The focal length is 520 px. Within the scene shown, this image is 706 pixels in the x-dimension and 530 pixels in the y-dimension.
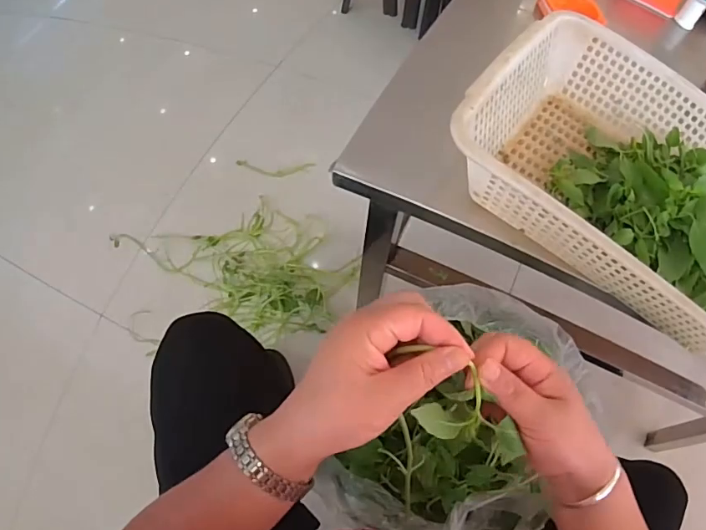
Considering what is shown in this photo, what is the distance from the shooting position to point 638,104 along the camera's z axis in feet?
1.775

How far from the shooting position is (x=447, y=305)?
0.491 meters

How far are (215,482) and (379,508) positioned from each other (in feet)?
0.838

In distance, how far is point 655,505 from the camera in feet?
1.529

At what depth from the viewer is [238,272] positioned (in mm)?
1057

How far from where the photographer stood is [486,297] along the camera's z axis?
0.559 metres

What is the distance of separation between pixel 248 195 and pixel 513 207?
78.0 cm

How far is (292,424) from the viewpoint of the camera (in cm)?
29.7

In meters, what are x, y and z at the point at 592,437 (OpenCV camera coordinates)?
(0.160, 0.114, 0.303)

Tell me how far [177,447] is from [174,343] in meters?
0.108

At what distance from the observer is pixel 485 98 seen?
450 mm

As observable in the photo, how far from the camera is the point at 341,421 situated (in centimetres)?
29.2

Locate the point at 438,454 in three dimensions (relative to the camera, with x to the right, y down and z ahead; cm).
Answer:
(9.4, 21.3, 54.6)

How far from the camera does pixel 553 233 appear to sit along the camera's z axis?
1.513ft

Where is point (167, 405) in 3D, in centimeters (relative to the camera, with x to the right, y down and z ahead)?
(-19.7, 13.7, 49.6)
